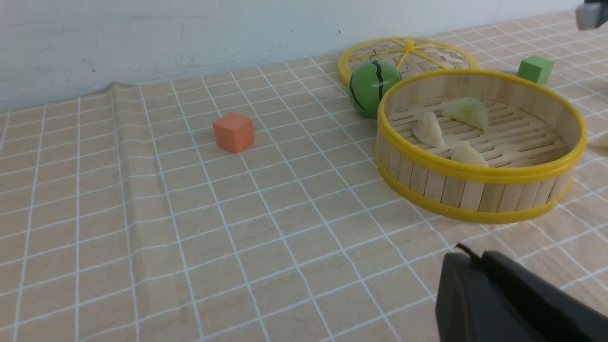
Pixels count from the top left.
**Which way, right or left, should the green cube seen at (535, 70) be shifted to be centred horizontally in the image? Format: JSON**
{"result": "left"}

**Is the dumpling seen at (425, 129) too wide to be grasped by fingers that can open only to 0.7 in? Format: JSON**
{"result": true}

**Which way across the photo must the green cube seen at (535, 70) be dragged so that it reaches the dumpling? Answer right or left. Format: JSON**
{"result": "left"}

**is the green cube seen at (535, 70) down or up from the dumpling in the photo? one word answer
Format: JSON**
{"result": "up"}

